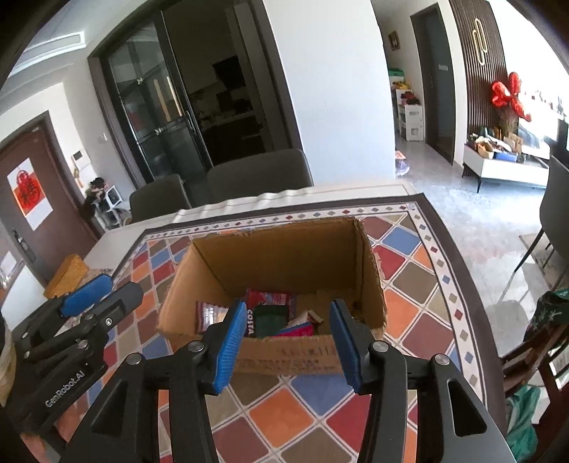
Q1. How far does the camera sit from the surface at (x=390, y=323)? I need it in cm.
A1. It's 28.7 cm away.

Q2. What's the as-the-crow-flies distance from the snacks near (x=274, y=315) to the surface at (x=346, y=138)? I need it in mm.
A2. Best guess: 1227 mm.

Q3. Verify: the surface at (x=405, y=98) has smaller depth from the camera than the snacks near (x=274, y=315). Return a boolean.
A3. False

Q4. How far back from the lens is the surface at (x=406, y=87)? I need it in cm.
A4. The camera is 244.2 cm from the surface at (x=406, y=87).

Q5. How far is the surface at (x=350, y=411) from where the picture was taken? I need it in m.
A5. The depth is 0.210 m.

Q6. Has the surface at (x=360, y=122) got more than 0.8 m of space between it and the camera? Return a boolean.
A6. True

